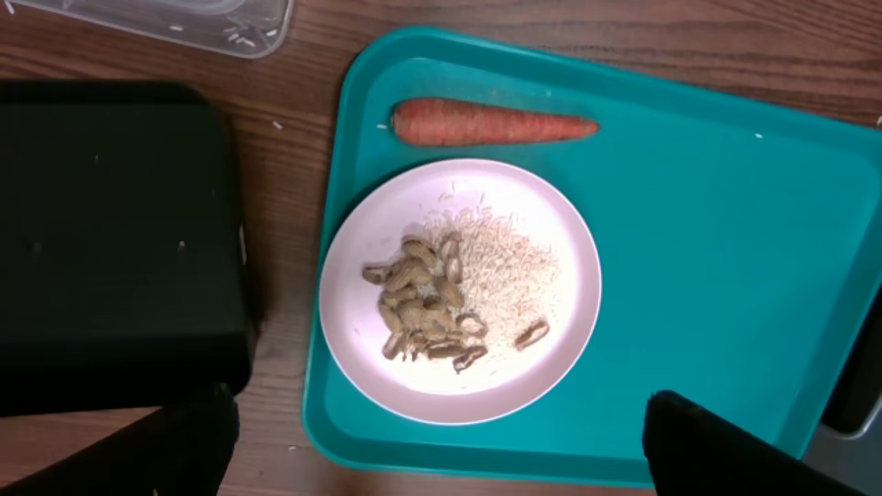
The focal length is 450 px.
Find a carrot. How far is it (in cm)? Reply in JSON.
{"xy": [433, 121], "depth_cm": 25.5}
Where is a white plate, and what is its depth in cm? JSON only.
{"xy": [438, 397], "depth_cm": 32.5}
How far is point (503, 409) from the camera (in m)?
0.322
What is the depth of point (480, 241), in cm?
29.3
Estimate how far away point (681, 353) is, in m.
0.350
